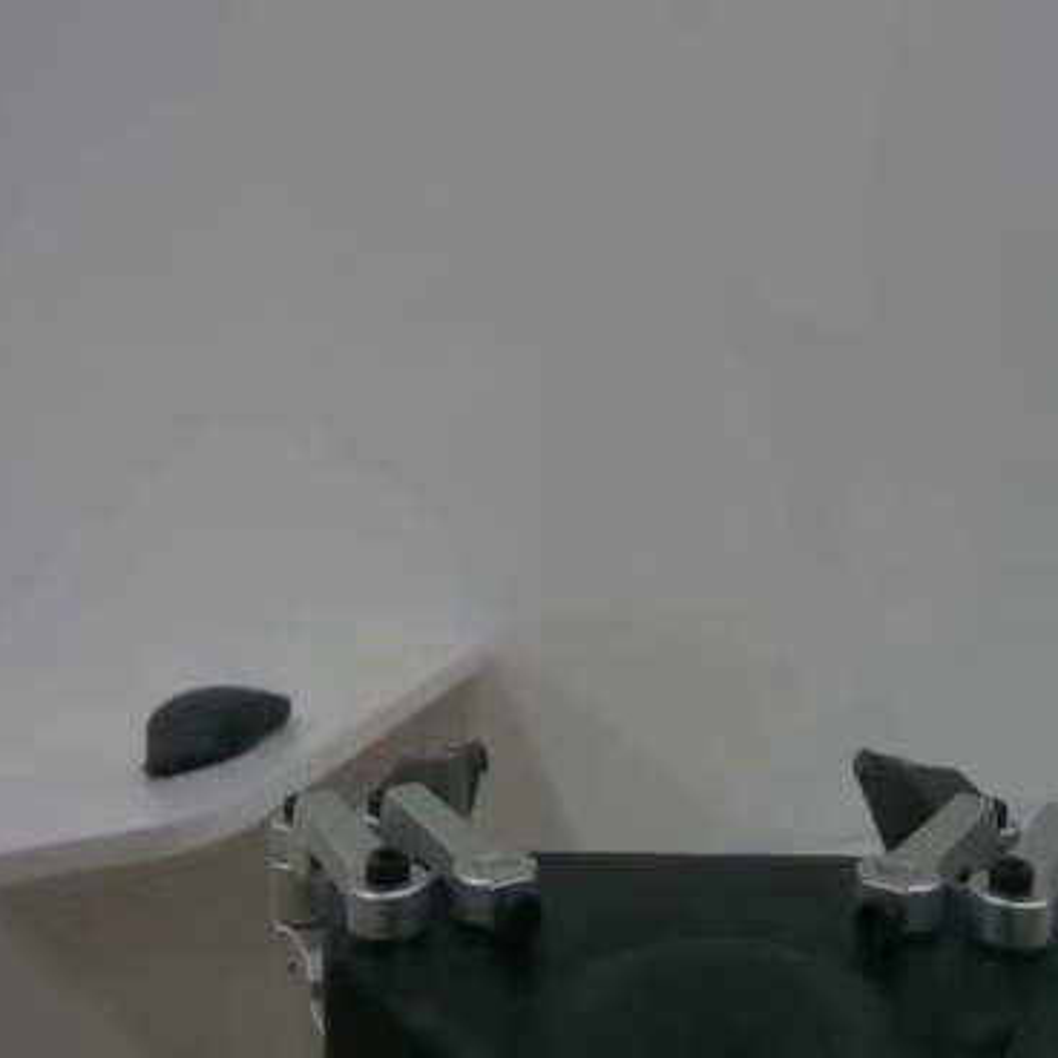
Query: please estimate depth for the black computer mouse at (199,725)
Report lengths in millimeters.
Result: 553
